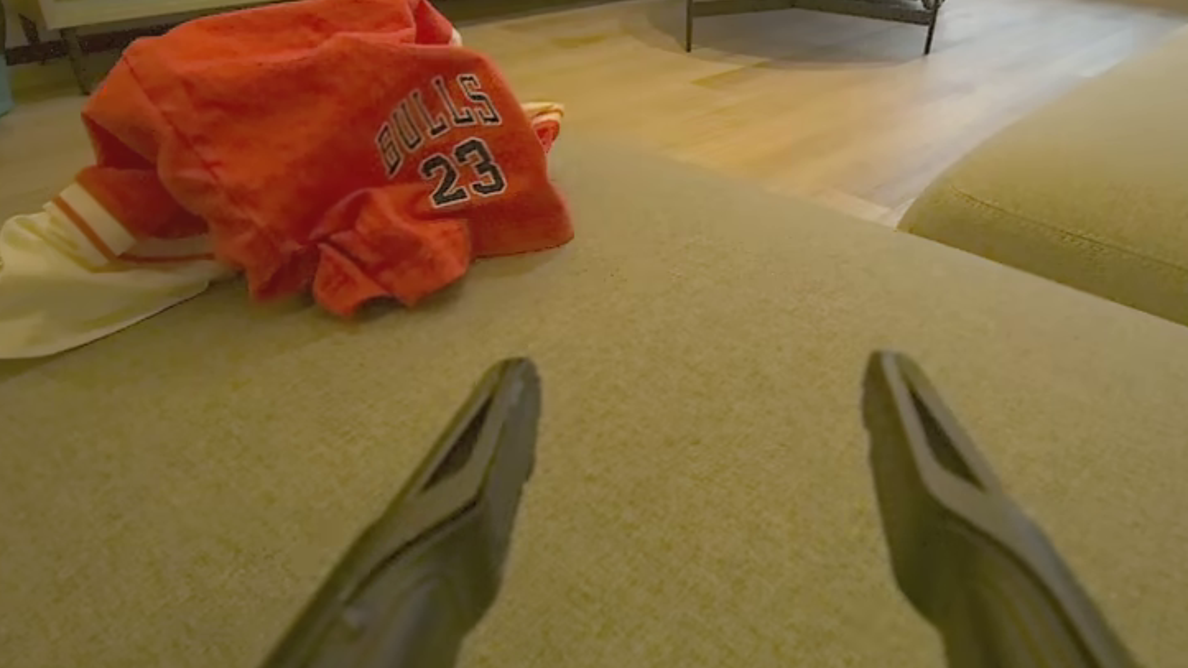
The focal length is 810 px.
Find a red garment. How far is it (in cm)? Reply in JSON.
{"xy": [310, 130], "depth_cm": 33.0}
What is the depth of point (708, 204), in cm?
47.7
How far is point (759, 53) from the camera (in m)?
2.294
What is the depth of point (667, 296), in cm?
36.8
